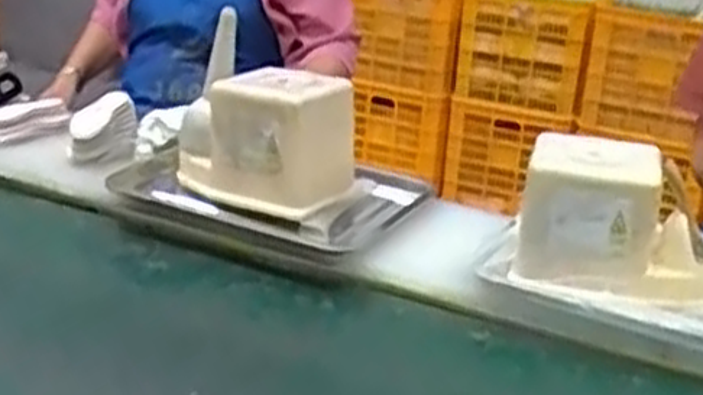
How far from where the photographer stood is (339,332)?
4.077ft

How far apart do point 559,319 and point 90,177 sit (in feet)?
2.374

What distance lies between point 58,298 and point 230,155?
32.4 cm

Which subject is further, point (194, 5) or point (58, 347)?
point (194, 5)

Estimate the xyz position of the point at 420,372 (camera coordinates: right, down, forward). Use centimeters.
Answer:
(7.5, 19.2, 117.5)

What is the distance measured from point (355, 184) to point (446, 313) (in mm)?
270

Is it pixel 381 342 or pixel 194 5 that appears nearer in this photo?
pixel 381 342

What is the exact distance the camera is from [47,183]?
60.68 inches

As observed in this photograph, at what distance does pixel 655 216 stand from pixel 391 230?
345 millimetres

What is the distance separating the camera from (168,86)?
1962 millimetres

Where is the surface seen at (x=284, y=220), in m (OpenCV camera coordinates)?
(-0.088, 0.030, 1.398)

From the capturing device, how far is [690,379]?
1.185 meters

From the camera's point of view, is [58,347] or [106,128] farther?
[106,128]

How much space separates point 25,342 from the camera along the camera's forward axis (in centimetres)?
107.1

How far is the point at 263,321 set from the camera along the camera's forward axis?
1.260 metres

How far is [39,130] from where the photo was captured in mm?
1676

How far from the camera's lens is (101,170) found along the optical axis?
1579 millimetres

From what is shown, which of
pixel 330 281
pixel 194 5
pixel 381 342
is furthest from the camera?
pixel 194 5

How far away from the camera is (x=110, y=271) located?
133.9 centimetres

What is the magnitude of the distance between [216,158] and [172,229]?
0.112 meters

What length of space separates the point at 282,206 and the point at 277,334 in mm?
211

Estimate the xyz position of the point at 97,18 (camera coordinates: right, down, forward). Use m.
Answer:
(-0.483, -0.341, 2.046)

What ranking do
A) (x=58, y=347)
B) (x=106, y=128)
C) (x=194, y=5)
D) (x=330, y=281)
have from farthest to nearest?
(x=194, y=5) → (x=106, y=128) → (x=330, y=281) → (x=58, y=347)
